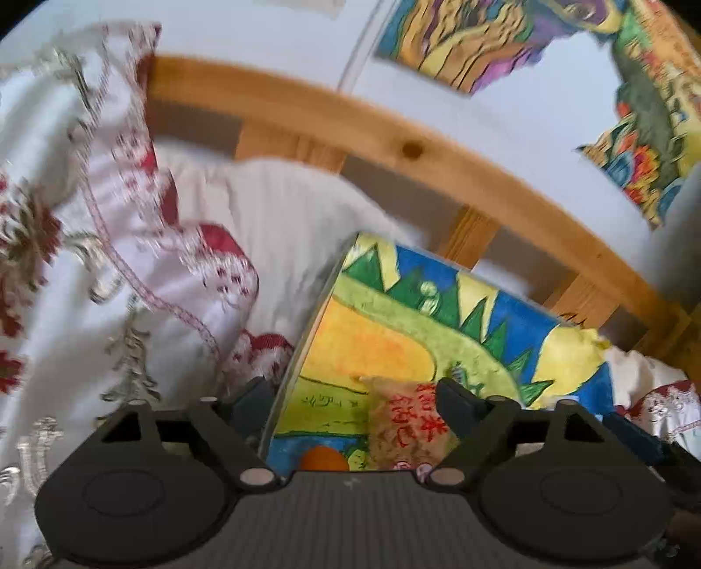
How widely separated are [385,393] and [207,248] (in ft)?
0.542

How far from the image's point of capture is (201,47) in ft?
0.912

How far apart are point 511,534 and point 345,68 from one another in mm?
407

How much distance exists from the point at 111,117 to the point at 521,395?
0.469 m

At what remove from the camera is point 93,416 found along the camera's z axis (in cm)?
12.1

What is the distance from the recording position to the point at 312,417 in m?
0.232

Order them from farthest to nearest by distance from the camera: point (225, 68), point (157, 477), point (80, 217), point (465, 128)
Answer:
point (465, 128), point (225, 68), point (80, 217), point (157, 477)

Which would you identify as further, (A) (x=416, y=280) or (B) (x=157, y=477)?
(A) (x=416, y=280)

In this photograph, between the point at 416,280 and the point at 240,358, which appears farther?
the point at 416,280

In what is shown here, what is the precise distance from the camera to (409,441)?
0.208m

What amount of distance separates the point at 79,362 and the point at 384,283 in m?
0.276

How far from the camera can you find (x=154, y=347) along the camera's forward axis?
0.166 metres

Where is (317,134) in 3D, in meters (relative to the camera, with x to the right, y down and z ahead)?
(-0.035, -0.172, 0.295)

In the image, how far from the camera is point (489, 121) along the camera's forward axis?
0.322m

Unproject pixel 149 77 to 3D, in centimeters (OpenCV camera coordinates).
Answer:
(-23.3, -26.1, 24.8)

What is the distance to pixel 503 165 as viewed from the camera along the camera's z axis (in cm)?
35.3

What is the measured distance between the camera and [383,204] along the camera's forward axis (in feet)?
1.134

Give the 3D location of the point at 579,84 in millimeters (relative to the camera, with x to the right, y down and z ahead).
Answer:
(291, -282, 266)

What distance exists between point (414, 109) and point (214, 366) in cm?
33.9

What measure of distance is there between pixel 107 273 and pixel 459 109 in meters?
0.388

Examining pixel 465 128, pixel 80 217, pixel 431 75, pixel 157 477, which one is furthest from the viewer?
pixel 465 128

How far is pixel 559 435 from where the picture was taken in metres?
0.065

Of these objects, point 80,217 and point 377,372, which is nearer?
point 80,217
